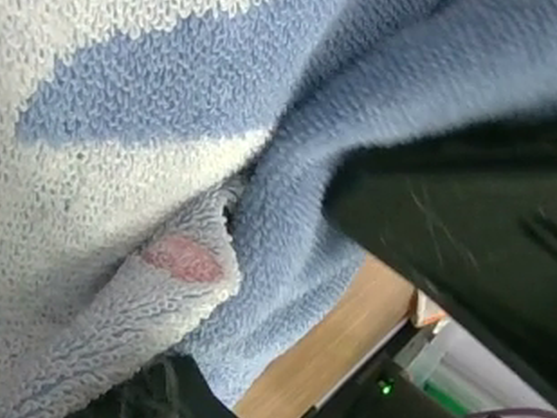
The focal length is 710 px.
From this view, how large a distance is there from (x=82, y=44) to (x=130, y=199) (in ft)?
0.098

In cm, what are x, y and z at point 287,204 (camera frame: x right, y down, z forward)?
(0.1, -0.1, 13.7)

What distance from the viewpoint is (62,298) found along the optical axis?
112mm

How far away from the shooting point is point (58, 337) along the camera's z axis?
4.45 inches

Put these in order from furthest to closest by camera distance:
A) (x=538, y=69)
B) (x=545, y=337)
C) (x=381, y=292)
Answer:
1. (x=381, y=292)
2. (x=545, y=337)
3. (x=538, y=69)

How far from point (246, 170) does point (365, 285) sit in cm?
21.6

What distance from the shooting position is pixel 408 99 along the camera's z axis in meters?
0.132

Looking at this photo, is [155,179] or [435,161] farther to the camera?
[435,161]

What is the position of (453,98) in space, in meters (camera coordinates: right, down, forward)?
(0.030, -0.019, 0.132)

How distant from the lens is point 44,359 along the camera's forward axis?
0.110 meters

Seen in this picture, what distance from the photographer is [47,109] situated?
0.085 m

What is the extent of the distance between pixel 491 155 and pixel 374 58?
28mm

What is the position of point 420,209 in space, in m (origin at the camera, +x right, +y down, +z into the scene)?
(0.026, 0.000, 0.138)

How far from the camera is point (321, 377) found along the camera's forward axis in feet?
1.259

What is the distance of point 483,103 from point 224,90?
2.01 inches

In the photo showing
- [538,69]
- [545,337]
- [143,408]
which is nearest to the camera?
[143,408]

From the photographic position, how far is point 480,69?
0.130 m

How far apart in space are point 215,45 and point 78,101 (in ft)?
0.074

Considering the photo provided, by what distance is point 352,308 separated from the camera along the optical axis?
346 mm

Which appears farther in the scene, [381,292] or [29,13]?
[381,292]

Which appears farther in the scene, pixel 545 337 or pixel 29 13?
pixel 545 337

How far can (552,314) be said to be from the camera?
5.78 inches

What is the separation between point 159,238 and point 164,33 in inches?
1.54
